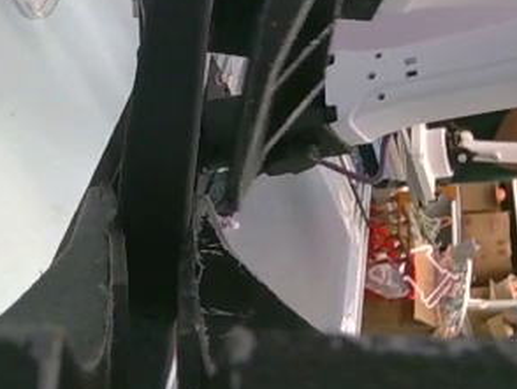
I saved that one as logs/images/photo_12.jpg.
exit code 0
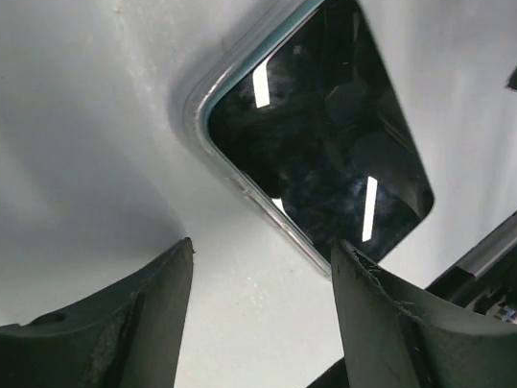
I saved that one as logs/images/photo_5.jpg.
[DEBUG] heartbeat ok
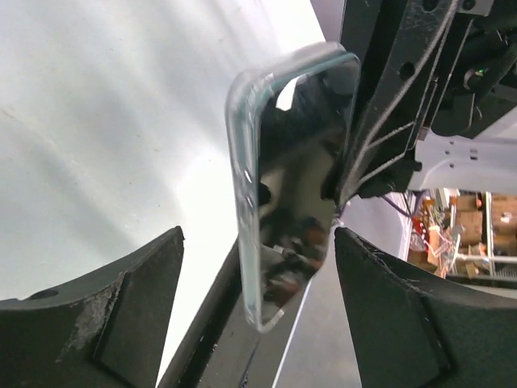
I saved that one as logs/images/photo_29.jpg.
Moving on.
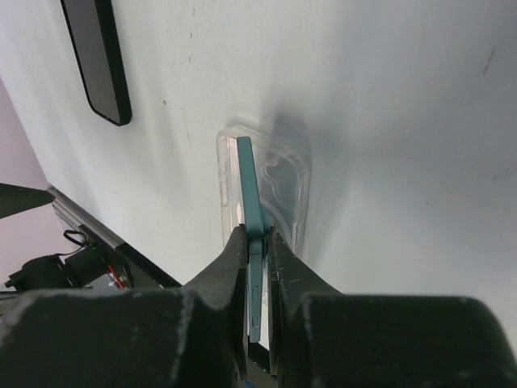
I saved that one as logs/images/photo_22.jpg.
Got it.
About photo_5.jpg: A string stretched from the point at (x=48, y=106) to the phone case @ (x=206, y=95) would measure 4.8 cm.
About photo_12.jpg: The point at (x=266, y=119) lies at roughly 22.6 cm from the camera.
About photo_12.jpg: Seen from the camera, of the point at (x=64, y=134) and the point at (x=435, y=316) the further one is the point at (x=435, y=316).
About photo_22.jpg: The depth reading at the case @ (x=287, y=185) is 21.1 cm.
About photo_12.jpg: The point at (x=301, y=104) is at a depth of 25.5 cm.
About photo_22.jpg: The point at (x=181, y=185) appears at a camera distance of 30.9 cm.
